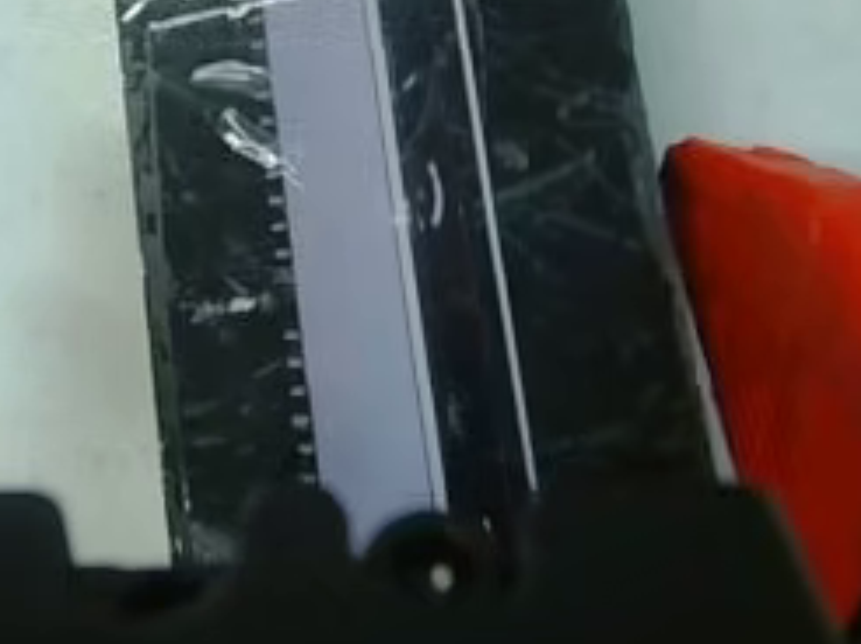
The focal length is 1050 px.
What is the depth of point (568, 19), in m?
0.105
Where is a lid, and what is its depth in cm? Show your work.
Location: (379, 166)
Endpoints: (134, 167), (637, 74)
Apparent size = √((637 − 134)² + (167 − 74)²) = 512 px
Actual size ≈ 5.1 cm
Depth = focal length × actual size / apparent size = 1050 × 5.1 / 512 = 10.5 cm
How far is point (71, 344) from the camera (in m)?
0.133
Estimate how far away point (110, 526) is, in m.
0.130
